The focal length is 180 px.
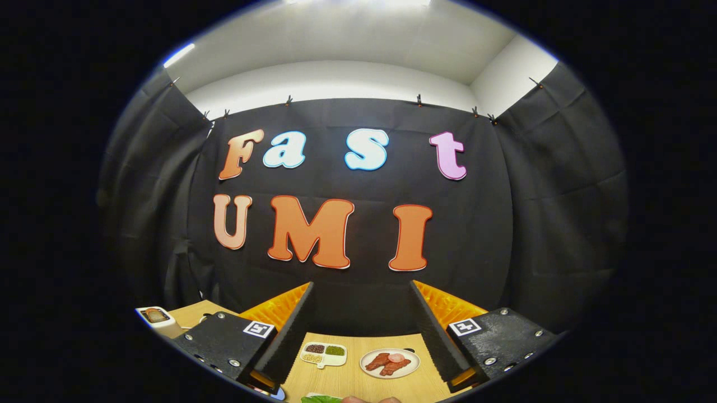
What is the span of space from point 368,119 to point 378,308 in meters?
1.012

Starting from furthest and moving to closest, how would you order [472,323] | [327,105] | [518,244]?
[327,105] → [518,244] → [472,323]

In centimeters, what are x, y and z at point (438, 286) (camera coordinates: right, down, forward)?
(32.4, 38.6, 68.8)

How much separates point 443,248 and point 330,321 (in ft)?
2.023

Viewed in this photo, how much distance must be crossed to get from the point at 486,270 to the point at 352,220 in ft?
2.270

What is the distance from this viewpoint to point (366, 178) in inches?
30.19

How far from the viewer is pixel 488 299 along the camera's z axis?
65.7 centimetres

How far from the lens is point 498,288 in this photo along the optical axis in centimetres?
66.5

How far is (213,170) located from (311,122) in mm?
671

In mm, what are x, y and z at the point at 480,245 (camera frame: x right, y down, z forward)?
(537, 194, 716)

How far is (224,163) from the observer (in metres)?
0.803

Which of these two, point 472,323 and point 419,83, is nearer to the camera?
point 472,323

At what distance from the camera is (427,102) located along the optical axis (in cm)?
90.8

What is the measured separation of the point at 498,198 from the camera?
0.749 m

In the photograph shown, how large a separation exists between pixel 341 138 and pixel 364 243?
0.557 m

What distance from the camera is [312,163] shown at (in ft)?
2.573

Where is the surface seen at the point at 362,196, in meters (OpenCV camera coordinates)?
(-0.006, -0.060, 0.753)

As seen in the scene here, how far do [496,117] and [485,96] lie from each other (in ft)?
1.008

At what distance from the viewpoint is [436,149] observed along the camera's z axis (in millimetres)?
795

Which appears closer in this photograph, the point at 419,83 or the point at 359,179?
the point at 359,179

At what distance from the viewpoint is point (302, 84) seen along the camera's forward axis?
950 millimetres

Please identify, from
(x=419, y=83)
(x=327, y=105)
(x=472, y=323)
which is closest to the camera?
(x=472, y=323)

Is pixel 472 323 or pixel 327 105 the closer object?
pixel 472 323
